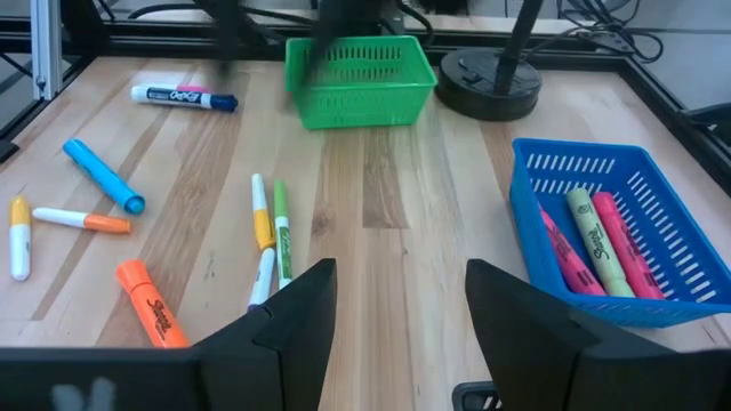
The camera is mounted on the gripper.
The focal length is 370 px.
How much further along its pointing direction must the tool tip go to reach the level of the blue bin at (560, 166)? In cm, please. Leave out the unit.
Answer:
22.4
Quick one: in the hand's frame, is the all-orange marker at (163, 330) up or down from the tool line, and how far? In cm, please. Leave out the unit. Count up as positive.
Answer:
-10.1
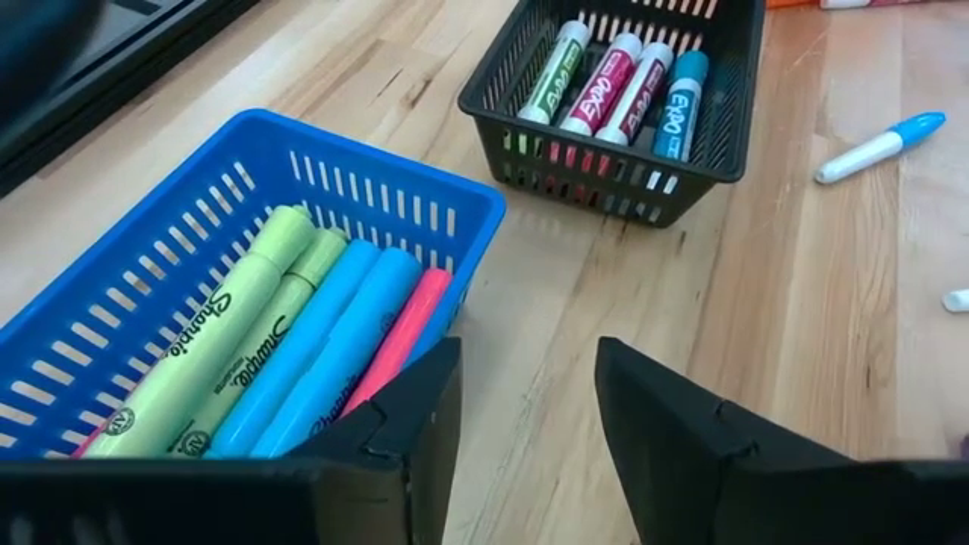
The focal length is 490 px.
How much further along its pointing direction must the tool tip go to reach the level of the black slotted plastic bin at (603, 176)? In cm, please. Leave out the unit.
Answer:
11.1
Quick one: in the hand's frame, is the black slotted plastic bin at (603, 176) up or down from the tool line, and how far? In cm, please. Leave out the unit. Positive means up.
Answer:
+2.5
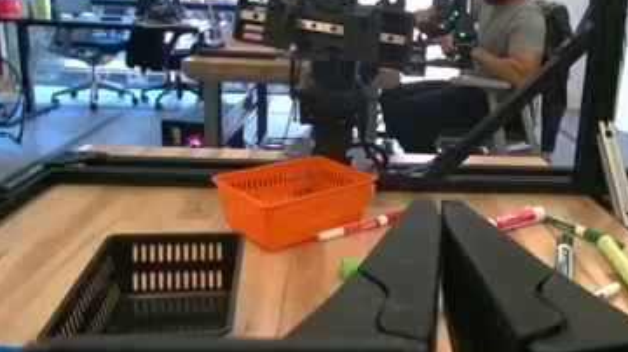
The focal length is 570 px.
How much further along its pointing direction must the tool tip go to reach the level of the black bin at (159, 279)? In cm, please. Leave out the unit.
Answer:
31.0
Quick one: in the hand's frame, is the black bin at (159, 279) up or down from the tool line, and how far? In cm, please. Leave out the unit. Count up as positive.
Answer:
-22.9
